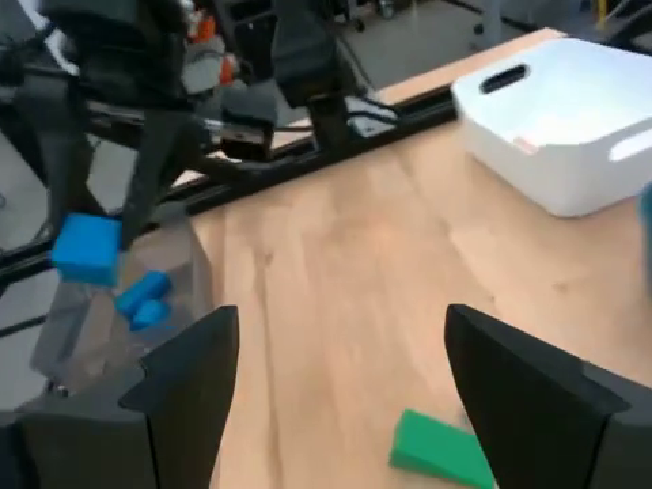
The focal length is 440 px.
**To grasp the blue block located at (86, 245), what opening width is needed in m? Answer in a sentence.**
It's about 0.031 m across.

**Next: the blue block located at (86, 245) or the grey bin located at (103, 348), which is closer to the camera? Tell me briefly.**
Going with the blue block.

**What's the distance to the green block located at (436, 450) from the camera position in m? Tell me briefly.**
Maybe 0.263 m.

